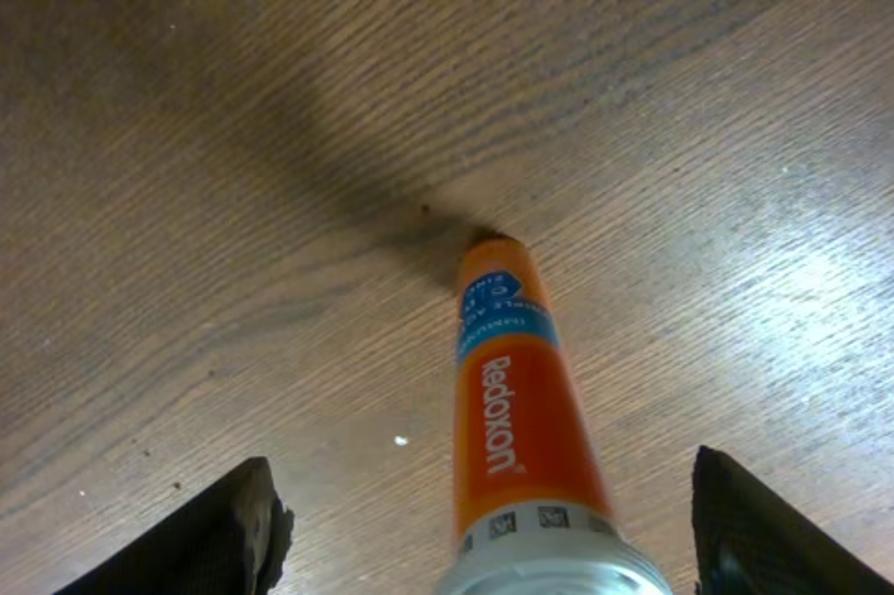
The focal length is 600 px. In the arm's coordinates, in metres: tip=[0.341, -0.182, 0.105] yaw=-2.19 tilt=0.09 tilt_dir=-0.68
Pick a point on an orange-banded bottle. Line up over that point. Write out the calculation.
Orange-banded bottle: at (545, 553)
Going straight down, the gripper lands at: (458, 491)
Offset right in the picture ≈ 0.010 m
Offset up in the picture ≈ 0.008 m (as if seen from straight overhead; perspective puts the point's pixel below the landing spot)
Picture right, in the arm's axes = (cos(yaw), sin(yaw)) = (cos(-2.19), sin(-2.19)) = (-0.580, -0.814)
Picture up, in the arm's axes = (-sin(yaw), cos(yaw)) = (0.814, -0.580)
Move = offset right · picture right + offset up · picture up = 0.010 · (-0.580, -0.814) + 0.008 · (0.814, -0.580) = (0.001, -0.013) m
Goal = tip + move = (0.341, -0.182) + (0.001, -0.013) = (0.342, -0.195) m
Length of the move = √(0.001² + (-0.013)²) = 0.013 m
Already lined up (within 0.02 m)? 0.013 < 0.02, so yes
